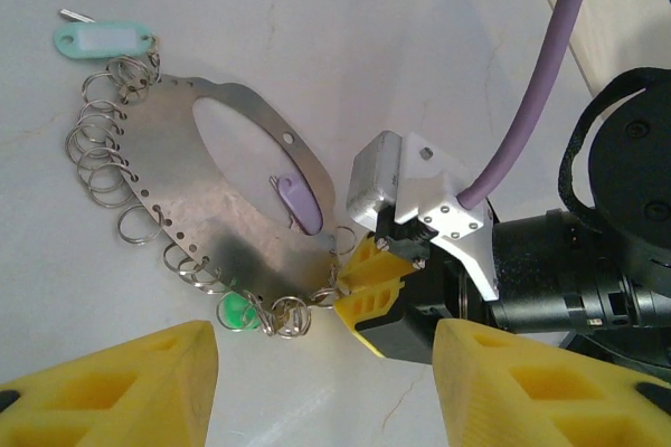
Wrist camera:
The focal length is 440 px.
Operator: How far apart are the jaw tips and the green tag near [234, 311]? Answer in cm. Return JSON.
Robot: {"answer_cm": 16.4}
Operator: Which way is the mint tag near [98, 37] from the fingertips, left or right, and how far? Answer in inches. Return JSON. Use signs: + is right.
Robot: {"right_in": -5.0}
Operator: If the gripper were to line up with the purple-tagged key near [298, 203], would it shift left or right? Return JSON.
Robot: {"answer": "left"}
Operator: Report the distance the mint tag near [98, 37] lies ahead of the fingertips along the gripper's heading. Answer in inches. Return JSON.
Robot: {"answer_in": 7.3}
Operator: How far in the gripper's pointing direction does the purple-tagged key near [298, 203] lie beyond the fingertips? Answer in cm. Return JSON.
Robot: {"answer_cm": 18.8}
